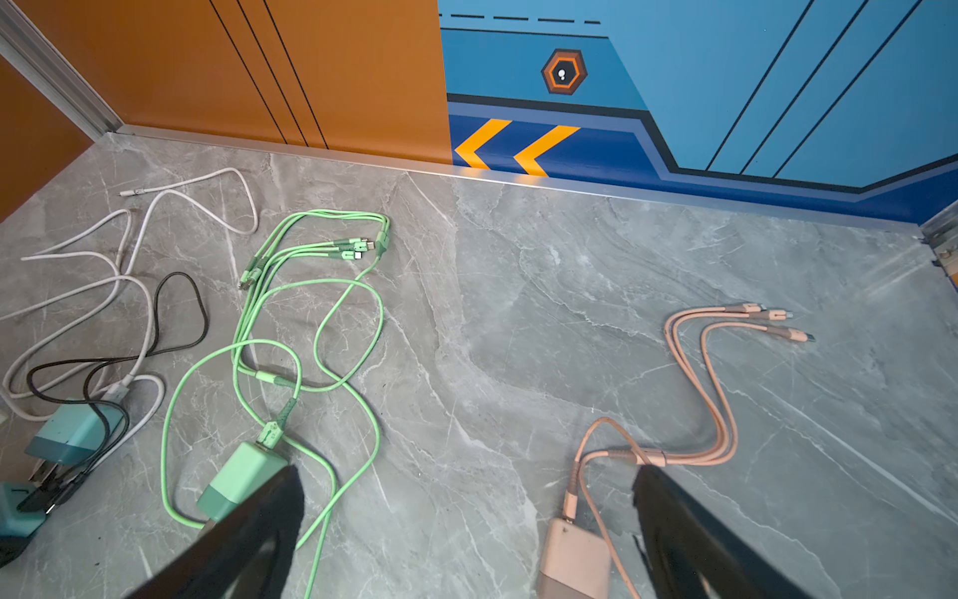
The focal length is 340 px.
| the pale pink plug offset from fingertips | 70 mm right, 157 mm down, 62 mm forward |
